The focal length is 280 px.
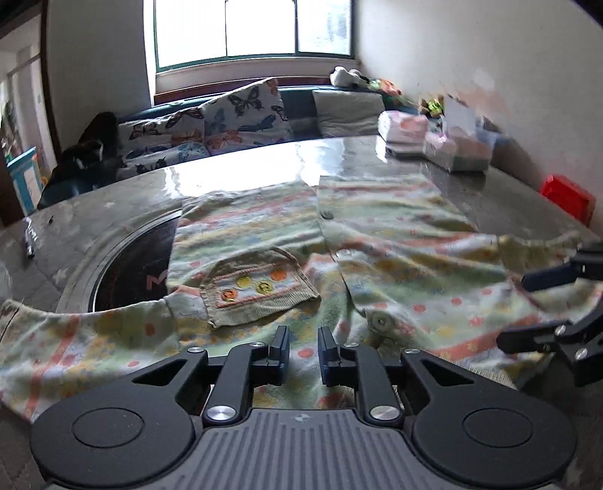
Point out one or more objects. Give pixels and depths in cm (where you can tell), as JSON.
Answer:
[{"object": "round dark inset", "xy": [124, 271], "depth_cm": 23.8}, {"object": "pocket", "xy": [256, 290], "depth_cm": 21.3}, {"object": "window", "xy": [252, 29]}]

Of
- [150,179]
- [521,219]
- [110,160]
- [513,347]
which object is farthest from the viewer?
[110,160]

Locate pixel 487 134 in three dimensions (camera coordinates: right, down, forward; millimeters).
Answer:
(1117, -793, 1294)

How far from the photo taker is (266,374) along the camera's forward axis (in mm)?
94

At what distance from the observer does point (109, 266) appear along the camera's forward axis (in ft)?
0.798

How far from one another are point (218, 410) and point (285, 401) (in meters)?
0.083

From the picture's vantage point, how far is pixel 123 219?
1.044ft

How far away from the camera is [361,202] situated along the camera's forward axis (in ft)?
1.049

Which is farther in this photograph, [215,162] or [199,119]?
[199,119]

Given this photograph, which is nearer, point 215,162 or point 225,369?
point 225,369

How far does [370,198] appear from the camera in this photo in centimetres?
33.1

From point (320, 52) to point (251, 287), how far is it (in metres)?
3.108

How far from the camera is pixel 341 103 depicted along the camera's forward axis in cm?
182.9

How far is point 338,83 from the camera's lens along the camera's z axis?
1917 mm

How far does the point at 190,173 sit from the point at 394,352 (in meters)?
0.426

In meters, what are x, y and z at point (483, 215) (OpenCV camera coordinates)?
(0.240, -0.066, 0.315)

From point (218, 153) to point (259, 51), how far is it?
60.44 inches

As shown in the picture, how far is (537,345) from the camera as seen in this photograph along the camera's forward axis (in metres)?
0.117
